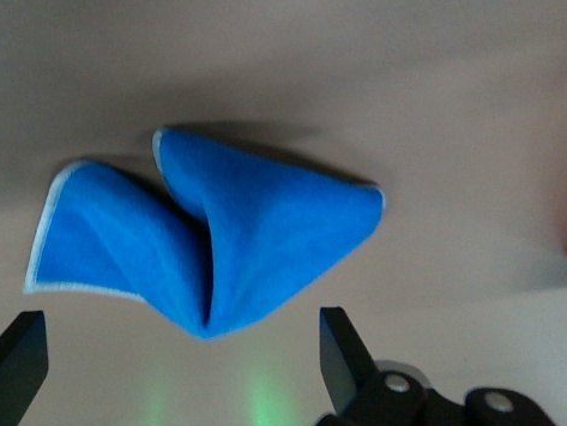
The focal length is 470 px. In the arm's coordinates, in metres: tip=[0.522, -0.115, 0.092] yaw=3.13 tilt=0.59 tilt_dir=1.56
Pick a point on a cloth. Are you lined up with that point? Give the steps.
Cloth: pixel (213, 234)
Spot straight below the gripper: (191, 170)
Offset right in the image ≈ 0.010 m
Offset up in the image ≈ -0.020 m
Image right, in the arm's axes = (cos(yaw), sin(yaw)) = (cos(3.13), sin(3.13)) = (-1.000, 0.012)
Image up, in the arm's axes = (-sin(yaw), cos(yaw)) = (-0.012, -1.000)
Move = offset right * image right + offset up * image up = 0.010 * (-1.000, 0.012) + (-0.020) * (-0.012, -1.000) = (-0.010, 0.020) m
Goal = tip + move = (0.522, -0.115) + (-0.010, 0.020) = (0.512, -0.095) m
Length of the move = sqrt((-0.010)^2 + 0.020^2) = 0.022 m
Lined up (within 0.02 m)? 0.022 >= 0.02, so no
